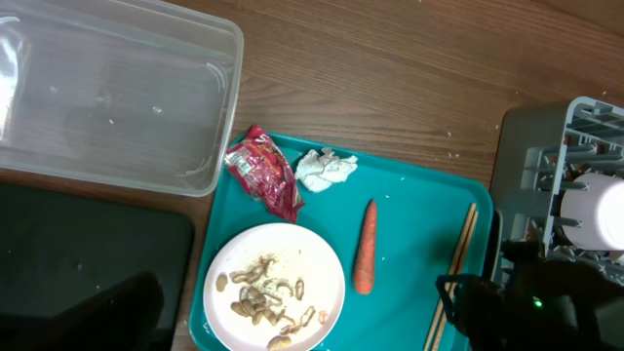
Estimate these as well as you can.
Which lies at the greater depth: the point at (475, 205) or the point at (279, 144)?
The point at (475, 205)

Which lies at the greater depth: the point at (544, 69) or the point at (48, 229)?
The point at (544, 69)

What's the camera's distance to the point at (152, 269) (cm)?
39.9 cm

From the camera, how far is the point at (288, 266) (cm)?
43.0 cm

Next, the distance between the point at (288, 266) and the point at (279, 144). Report lengths in cm.
16.6 cm

Estimate the distance from the camera to the point at (195, 328). Report lengths in cm.
40.4 cm

